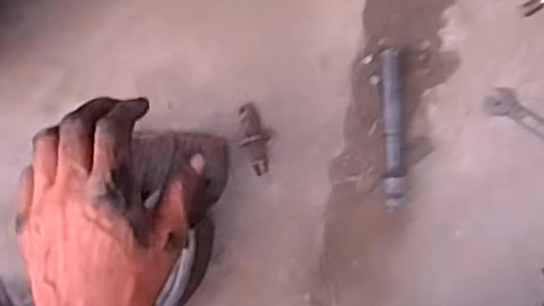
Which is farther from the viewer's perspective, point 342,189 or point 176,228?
point 342,189

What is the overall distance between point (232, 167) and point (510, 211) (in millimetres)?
240

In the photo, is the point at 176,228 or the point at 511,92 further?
the point at 511,92

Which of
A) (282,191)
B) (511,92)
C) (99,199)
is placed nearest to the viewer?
(99,199)

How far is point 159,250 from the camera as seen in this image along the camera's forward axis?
0.437 meters

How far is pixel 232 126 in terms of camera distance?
1.861ft

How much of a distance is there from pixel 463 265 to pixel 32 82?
39.9 cm

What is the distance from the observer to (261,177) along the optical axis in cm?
56.1

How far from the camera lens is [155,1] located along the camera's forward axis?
0.566 metres

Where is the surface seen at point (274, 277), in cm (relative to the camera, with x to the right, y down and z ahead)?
(0.4, 10.8, 56.8)

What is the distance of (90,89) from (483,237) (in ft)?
1.167

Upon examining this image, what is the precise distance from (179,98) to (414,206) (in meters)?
0.220

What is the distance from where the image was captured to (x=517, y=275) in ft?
1.692

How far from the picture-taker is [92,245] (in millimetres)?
420

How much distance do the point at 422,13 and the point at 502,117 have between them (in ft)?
0.361

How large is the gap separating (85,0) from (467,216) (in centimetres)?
37.2

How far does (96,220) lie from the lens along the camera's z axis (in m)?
0.419

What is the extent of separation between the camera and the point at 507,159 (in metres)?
0.508

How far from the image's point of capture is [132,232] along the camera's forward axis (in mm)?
425

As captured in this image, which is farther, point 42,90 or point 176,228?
point 42,90

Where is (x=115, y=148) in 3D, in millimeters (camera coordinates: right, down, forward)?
(-97, -3, 435)

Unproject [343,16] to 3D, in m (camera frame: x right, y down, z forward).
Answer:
(0.060, -0.115, 0.536)

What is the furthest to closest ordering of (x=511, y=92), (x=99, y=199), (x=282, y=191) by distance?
1. (x=282, y=191)
2. (x=511, y=92)
3. (x=99, y=199)
